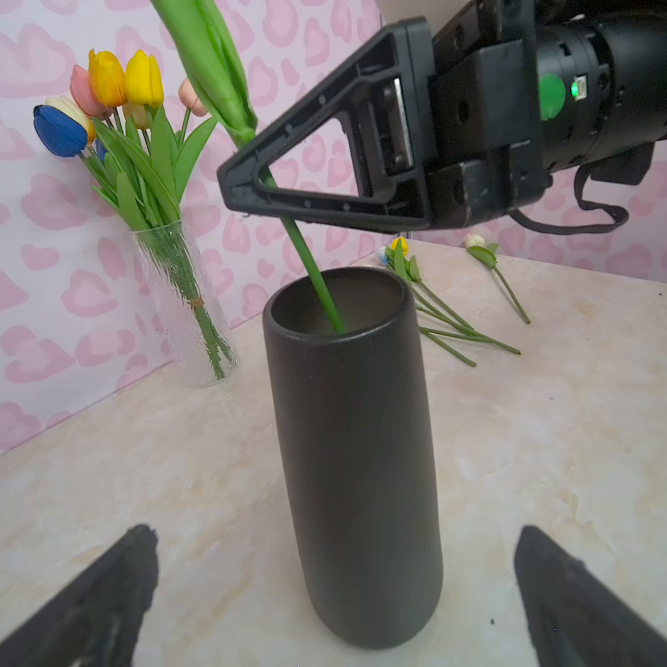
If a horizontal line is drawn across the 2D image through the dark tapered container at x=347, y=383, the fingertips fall below it.
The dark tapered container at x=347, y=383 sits 6 centimeters from the gripper's fingertips.
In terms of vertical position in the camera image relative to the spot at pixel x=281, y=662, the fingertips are further up.
